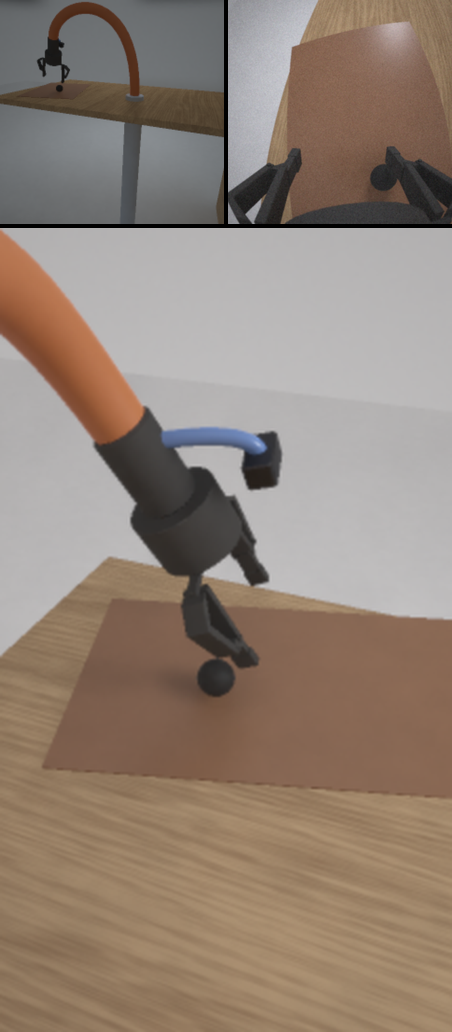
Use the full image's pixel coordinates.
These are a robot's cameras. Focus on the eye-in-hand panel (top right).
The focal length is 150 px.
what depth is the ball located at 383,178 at 17.6 cm
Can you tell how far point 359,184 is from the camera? 21.7 cm
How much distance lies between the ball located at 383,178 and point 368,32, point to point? 28.0 cm
